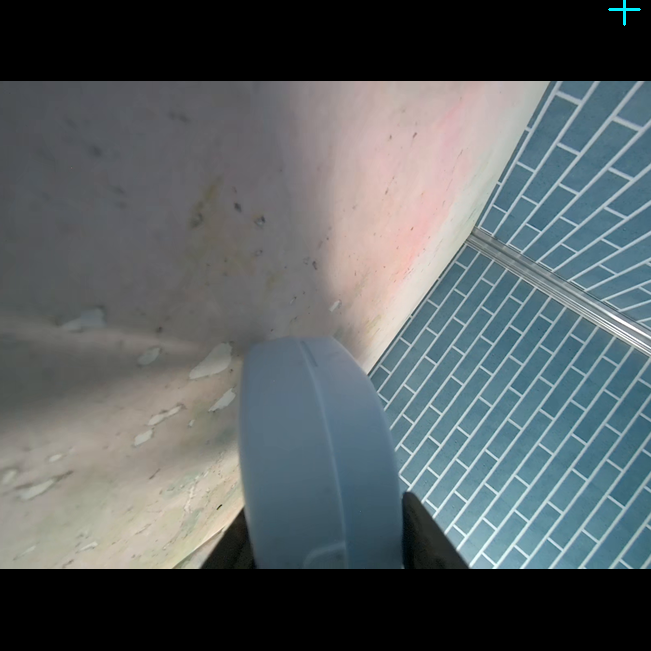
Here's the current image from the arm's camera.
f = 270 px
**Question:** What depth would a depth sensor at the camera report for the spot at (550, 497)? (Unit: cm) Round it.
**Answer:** 59 centimetres

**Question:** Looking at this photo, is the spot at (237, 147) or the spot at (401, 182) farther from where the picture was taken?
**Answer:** the spot at (401, 182)

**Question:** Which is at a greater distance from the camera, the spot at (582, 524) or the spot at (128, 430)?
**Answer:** the spot at (582, 524)

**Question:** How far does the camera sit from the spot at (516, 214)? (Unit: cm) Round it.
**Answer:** 58 centimetres

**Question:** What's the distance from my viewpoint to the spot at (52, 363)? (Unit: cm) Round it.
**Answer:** 6 centimetres

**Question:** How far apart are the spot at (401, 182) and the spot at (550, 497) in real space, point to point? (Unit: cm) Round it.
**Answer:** 78 centimetres

